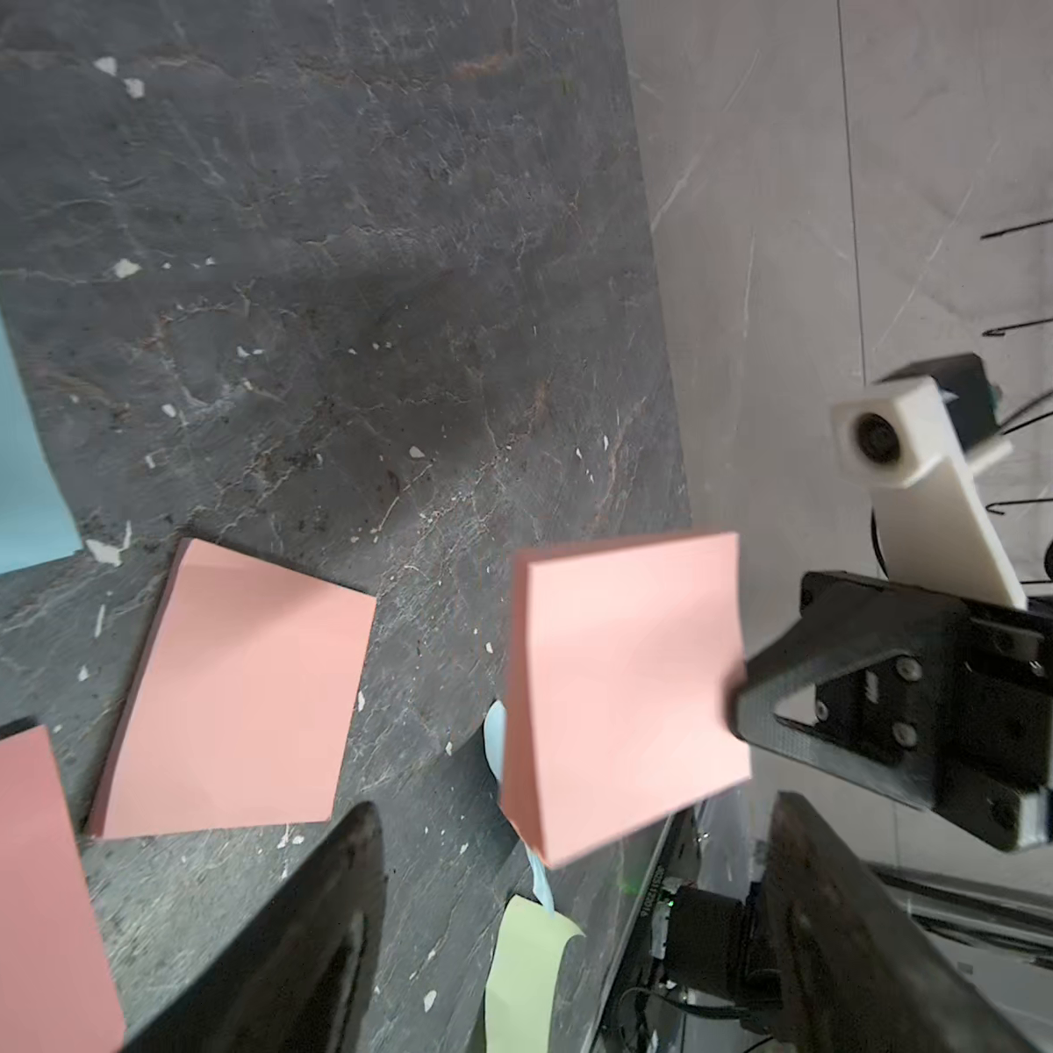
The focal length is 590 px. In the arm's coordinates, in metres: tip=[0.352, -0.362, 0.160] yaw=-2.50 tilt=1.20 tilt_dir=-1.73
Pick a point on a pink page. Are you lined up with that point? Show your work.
Pink page: at (238, 714)
Going straight down, the gripper lands at: (134, 765)
Gap right in the image ≈ 0.026 m
Gap up in the image ≈ 0.010 m
Image right, in the arm's axes = (cos(yaw), sin(yaw)) = (cos(-2.50), sin(-2.50)) = (-0.801, -0.598)
Image up, in the arm's axes = (-sin(yaw), cos(yaw)) = (0.598, -0.801)
Move = gap right × image right + gap up × image up = 0.026 × (-0.801, -0.598) + 0.010 × (0.598, -0.801) = (-0.015, -0.024) m
Goal = tip + move = (0.352, -0.362) + (-0.015, -0.024) = (0.337, -0.386) m
Length of the move = √((-0.015)² + (-0.024)²) = 0.028 m
Lined up (within 0.02 m)? 0.028 ≥ 0.02, so no
